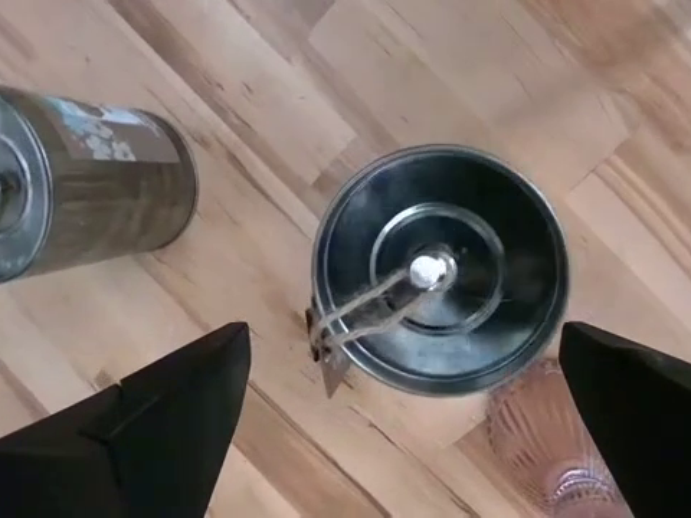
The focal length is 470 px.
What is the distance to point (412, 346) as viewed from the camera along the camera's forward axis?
0.146 m

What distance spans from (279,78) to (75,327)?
0.198 meters

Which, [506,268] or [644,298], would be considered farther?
[644,298]

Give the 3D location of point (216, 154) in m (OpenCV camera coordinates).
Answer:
(-0.067, -0.055, 0.247)

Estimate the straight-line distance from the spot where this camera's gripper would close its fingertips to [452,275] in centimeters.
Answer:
3.8

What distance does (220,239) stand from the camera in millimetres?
255

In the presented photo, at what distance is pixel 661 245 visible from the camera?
7.75 inches

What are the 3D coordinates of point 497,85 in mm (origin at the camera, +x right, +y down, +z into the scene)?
(68, -78, 205)

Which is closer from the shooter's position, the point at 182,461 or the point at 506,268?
the point at 182,461

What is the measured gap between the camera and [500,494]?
0.238m

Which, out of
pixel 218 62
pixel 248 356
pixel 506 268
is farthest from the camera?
pixel 218 62

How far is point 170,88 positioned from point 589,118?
20.6 centimetres

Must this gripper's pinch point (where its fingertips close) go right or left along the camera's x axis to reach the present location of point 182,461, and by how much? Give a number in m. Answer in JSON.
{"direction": "left", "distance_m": 0.043}

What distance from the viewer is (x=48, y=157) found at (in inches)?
6.69

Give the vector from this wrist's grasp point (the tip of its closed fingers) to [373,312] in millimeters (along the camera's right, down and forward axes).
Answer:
(-8, -2, 36)

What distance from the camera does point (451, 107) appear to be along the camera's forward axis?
0.693ft

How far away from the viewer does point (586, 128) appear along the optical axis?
19.7 cm

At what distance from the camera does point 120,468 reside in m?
0.061

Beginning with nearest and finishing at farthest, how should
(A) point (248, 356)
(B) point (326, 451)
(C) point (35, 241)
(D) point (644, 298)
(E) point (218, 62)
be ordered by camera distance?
1. (A) point (248, 356)
2. (C) point (35, 241)
3. (D) point (644, 298)
4. (E) point (218, 62)
5. (B) point (326, 451)

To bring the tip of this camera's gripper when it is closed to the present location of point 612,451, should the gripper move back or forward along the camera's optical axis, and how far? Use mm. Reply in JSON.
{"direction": "back", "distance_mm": 23}

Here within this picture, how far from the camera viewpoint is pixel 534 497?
0.756ft

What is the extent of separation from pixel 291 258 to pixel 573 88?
0.155m

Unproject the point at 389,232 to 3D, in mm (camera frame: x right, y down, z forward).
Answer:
(14, -8, 143)

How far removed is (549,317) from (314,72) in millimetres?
160

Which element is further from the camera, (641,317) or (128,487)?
(641,317)

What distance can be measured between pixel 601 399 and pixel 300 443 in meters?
0.206
